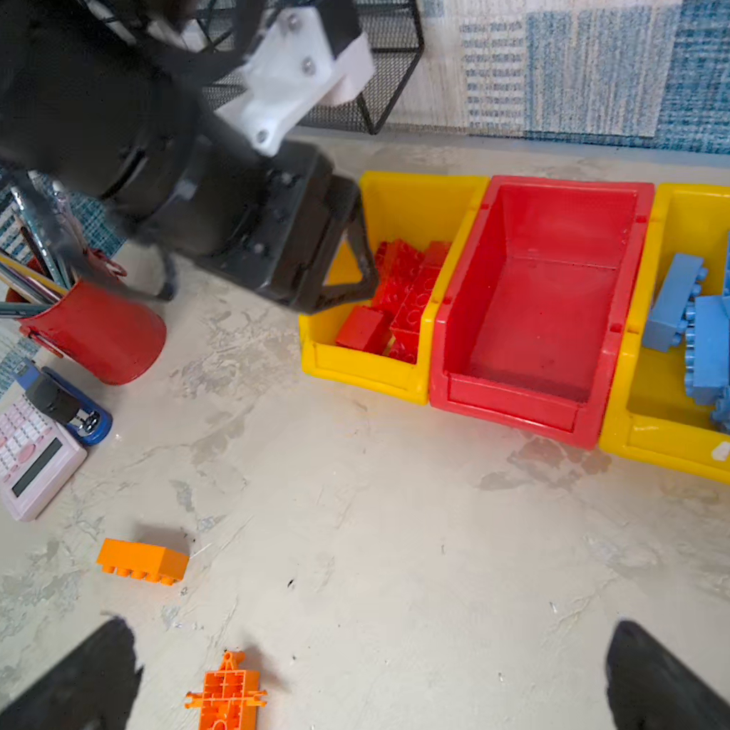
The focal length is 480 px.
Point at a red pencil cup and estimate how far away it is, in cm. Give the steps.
Position in the image: (101, 329)
Edge pixels: (56, 303), (154, 362)
Apparent size = sqrt((154 - 56)**2 + (362 - 303)**2) = 114 px
Actual size ~ 11.0 cm
Distance = focal length * actual size / apparent size = 480 * 11.0 / 114 = 46.3 cm
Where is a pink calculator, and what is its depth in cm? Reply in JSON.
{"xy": [34, 451], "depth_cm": 49.8}
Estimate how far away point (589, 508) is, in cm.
33.6
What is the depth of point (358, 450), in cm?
41.1
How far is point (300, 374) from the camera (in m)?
0.467
